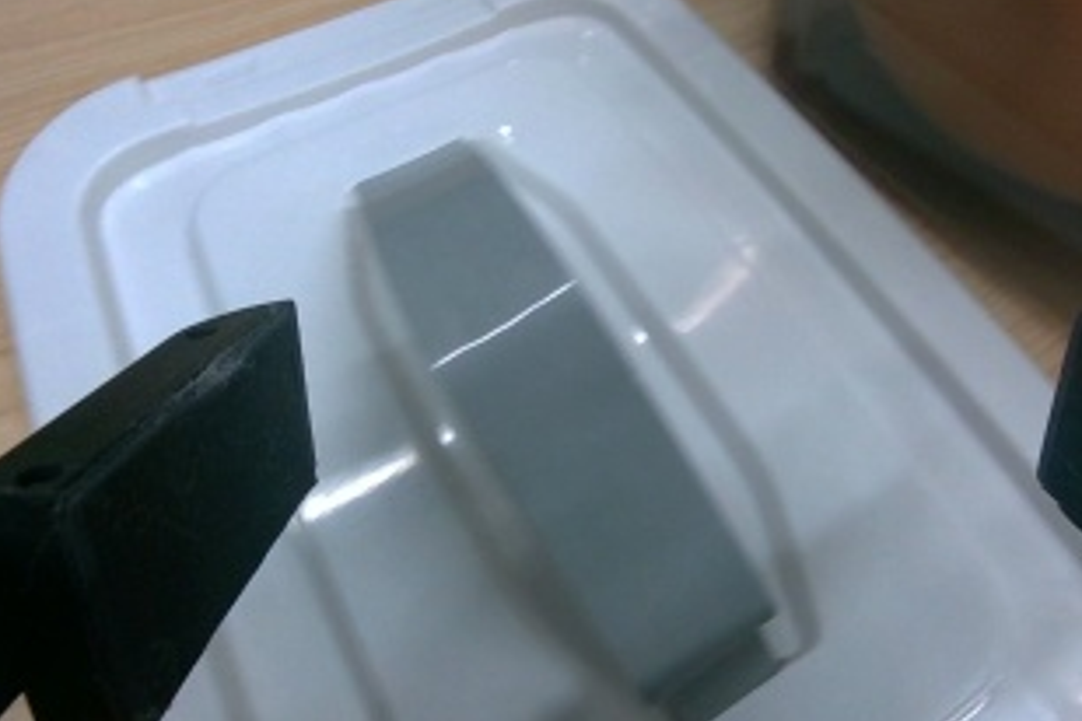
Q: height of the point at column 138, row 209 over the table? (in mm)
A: It's 0 millimeters up.
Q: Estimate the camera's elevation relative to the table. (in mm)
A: The camera is at 144 millimeters.
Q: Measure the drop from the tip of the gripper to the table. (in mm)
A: The drop is 43 millimeters.
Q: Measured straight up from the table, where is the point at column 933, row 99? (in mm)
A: It's 15 millimeters up.
